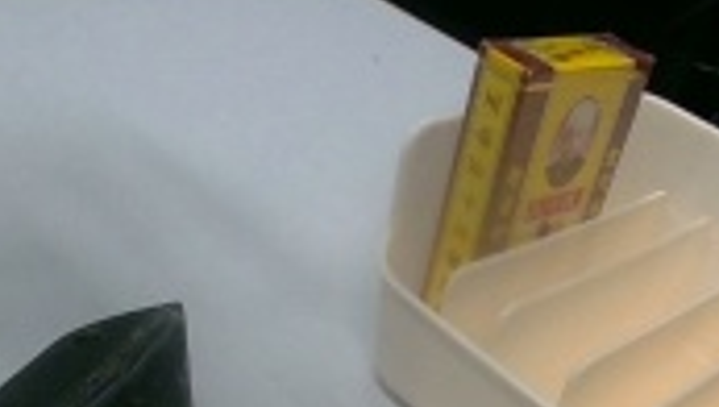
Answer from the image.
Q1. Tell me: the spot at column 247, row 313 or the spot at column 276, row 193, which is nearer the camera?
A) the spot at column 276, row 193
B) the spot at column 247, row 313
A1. B

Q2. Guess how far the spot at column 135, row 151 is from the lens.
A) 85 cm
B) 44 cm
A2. B

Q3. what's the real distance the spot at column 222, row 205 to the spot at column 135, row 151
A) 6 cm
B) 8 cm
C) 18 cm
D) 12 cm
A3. A

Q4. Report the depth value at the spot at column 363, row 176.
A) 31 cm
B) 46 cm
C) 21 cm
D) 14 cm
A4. B

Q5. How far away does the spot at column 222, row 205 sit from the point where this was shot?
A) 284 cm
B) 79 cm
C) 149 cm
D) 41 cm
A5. D

